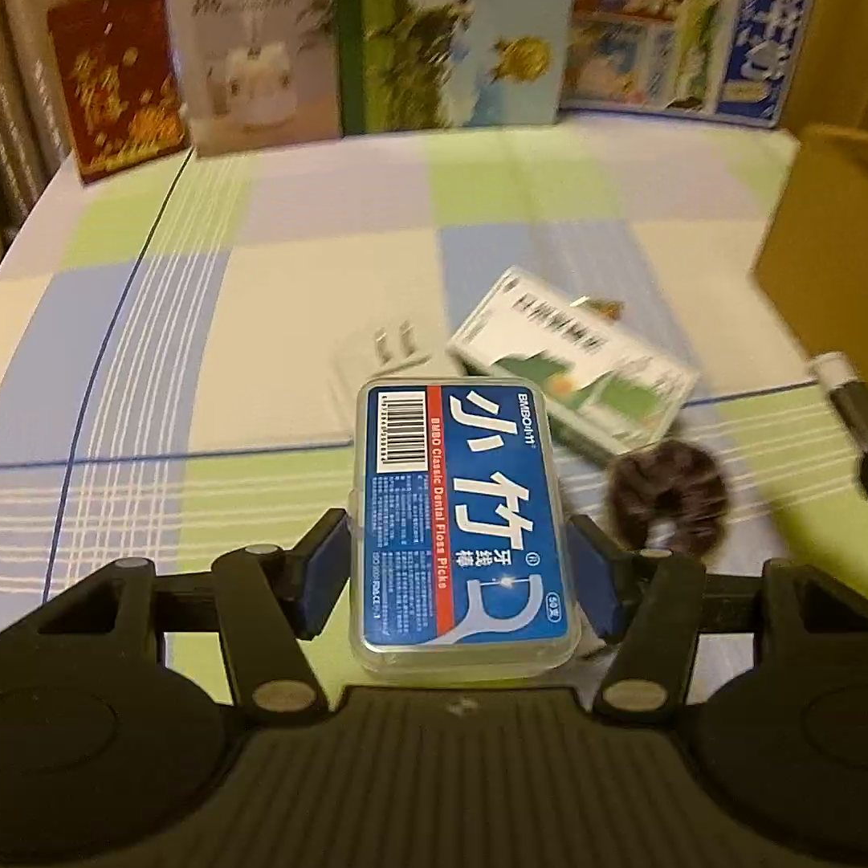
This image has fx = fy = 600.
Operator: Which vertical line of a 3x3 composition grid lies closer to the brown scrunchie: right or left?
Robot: Right.
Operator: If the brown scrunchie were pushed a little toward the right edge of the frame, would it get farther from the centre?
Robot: Yes.
